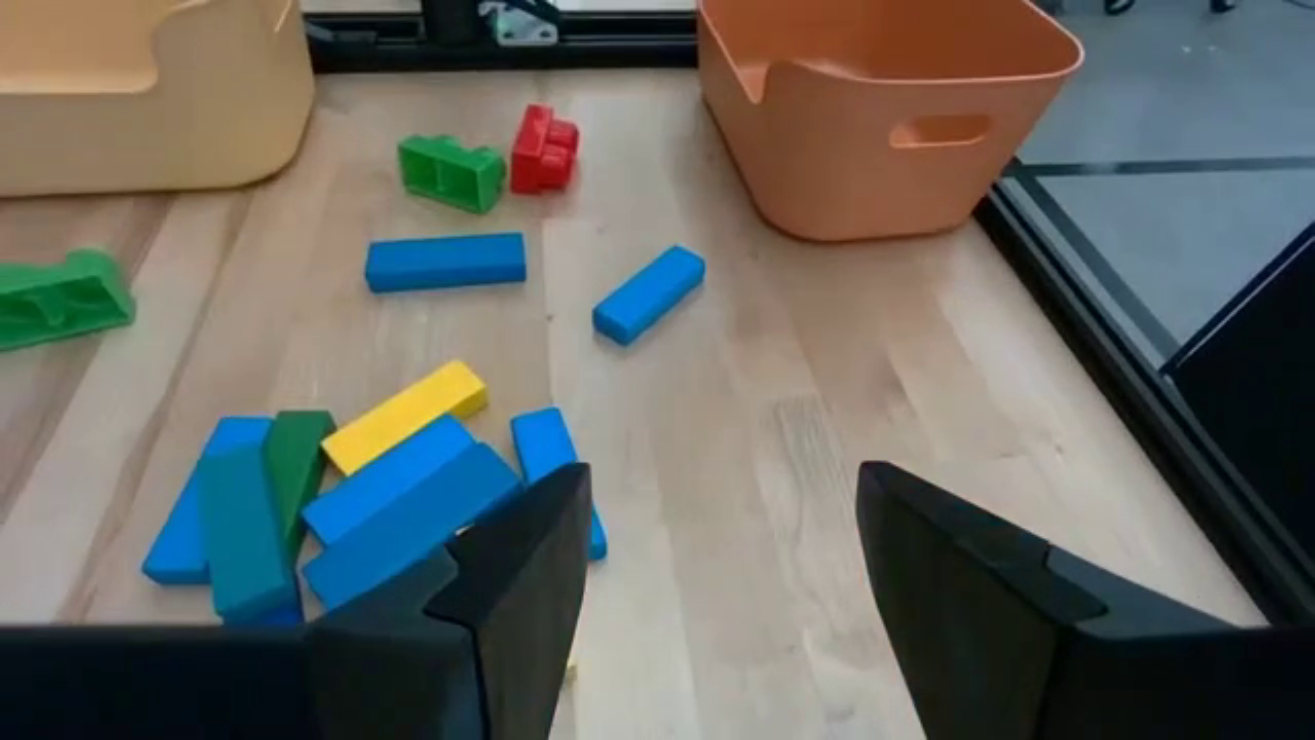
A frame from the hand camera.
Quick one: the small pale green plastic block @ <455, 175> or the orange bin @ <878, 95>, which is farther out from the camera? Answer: The small pale green plastic block
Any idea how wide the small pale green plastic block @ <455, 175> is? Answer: Approximately 3.9cm
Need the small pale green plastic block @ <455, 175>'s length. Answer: Approximately 6.8cm
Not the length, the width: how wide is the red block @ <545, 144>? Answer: Approximately 4.0cm
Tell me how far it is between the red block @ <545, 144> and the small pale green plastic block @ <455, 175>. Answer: Approximately 6.4cm
